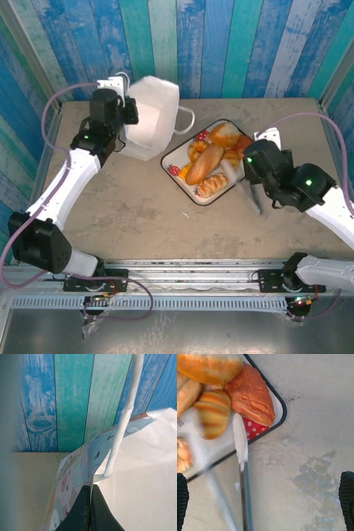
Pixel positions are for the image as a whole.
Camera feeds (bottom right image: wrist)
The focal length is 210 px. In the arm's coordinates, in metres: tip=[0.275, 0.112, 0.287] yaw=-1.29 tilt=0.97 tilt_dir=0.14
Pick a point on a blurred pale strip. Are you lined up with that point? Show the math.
Blurred pale strip: pixel (240, 440)
Spot straight below the gripper: (229, 507)
Gap right in the image: about 0.012 m
Gap up in the image: about 0.112 m
Image right, in the arm's axes = (cos(yaw), sin(yaw)) = (cos(-1.29), sin(-1.29)) = (0.277, -0.961)
Image up, in the arm's axes = (-sin(yaw), cos(yaw)) = (0.961, 0.277)
Move = gap right * image right + gap up * image up = 0.012 * (0.277, -0.961) + 0.112 * (0.961, 0.277) = (0.111, 0.019) m
Target = tip + move = (0.275, 0.112) + (0.111, 0.019) = (0.386, 0.131) m
Length of the move = sqrt(0.111^2 + 0.019^2) = 0.113 m
Lined up (within 0.02 m)? 0.113 >= 0.02, so no
